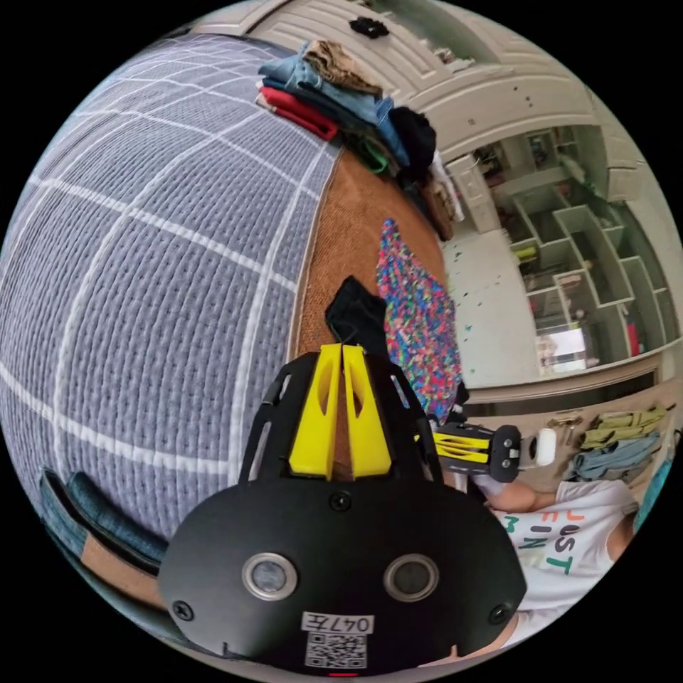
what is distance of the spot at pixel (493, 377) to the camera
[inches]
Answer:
approx. 79.2 in
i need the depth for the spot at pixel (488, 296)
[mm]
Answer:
approx. 2176 mm
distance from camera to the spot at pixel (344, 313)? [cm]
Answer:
approx. 45.5 cm
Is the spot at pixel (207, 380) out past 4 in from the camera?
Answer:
yes
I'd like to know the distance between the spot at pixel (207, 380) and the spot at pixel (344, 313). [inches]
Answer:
approx. 12.4 in
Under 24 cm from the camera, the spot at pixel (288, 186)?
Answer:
no
